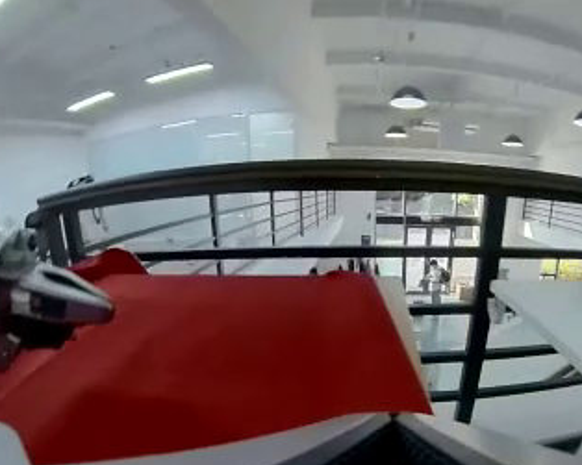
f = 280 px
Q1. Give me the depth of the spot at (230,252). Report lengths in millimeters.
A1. Estimated at 854 millimeters.

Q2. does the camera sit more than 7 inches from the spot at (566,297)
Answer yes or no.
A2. Yes

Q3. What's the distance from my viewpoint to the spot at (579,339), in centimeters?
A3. 21.7 centimeters or so.

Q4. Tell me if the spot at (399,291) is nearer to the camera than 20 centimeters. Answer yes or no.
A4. No

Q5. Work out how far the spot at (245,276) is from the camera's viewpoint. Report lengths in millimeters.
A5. Roughly 687 millimeters from the viewpoint.

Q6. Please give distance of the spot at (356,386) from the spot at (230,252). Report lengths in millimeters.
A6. Around 645 millimeters, point to point.

